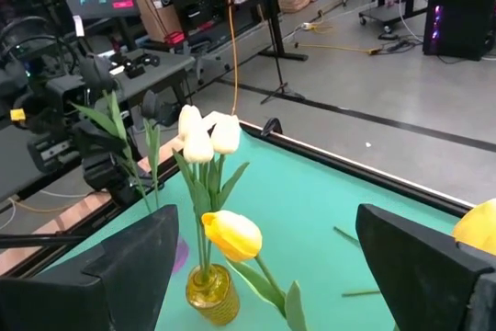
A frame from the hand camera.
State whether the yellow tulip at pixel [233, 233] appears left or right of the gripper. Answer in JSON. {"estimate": "left"}
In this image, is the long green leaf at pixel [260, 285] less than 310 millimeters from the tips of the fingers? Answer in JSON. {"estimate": true}
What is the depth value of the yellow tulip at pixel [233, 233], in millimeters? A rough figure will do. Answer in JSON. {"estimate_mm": 210}
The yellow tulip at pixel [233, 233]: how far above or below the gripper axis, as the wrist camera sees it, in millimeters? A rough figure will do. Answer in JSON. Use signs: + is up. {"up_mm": -63}
